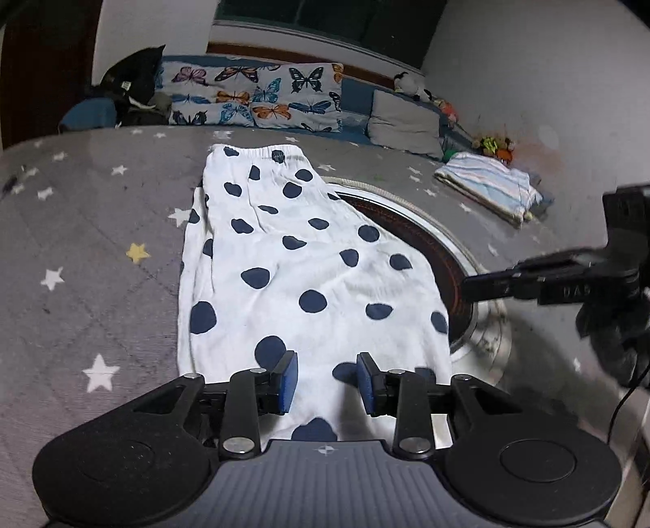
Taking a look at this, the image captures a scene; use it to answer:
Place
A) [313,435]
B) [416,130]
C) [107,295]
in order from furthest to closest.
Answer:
[416,130] > [107,295] > [313,435]

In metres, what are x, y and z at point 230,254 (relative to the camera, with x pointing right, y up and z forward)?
(-0.072, 0.023, 0.219)

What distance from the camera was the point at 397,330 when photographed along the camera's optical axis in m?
0.200

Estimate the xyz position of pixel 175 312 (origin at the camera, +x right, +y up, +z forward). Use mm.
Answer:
(-97, -18, 176)

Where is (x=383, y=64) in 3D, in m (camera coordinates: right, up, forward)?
(0.526, 2.055, 2.223)

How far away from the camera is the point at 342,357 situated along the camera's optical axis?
177mm

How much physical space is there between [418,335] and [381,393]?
10.2cm

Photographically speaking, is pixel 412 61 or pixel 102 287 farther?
pixel 412 61

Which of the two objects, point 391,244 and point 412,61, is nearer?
point 391,244

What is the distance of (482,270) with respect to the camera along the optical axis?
1.081 feet

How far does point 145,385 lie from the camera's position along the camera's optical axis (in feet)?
0.448

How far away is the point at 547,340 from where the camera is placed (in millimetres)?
269

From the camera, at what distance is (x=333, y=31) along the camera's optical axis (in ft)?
6.705

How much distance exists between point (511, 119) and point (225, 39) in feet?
7.576

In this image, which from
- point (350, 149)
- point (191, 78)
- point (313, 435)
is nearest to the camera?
point (313, 435)

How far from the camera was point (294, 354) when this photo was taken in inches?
5.59

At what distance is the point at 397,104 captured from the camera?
1.872 meters

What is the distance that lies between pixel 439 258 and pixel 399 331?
0.530 ft

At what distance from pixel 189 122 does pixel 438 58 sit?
2.553 metres

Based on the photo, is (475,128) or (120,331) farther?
(475,128)

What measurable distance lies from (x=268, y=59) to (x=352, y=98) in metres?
0.661

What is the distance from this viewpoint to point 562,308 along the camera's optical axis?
0.336 metres

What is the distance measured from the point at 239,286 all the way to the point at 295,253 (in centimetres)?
6.0
